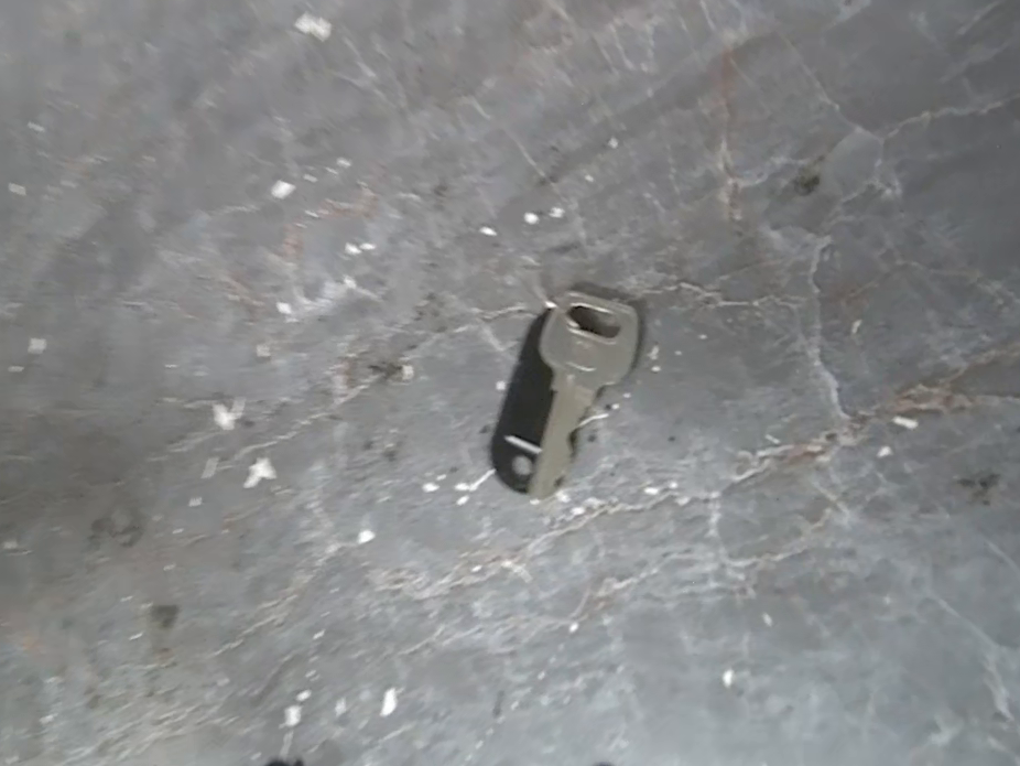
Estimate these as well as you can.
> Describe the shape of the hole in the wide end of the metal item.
It is an elongated slot with rounded ends.
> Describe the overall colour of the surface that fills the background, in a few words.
Mottled grey with pale and rusty veins
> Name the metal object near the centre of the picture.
A key
> Exceeds 10 mm in width: the keys at x=566, y=394?
yes
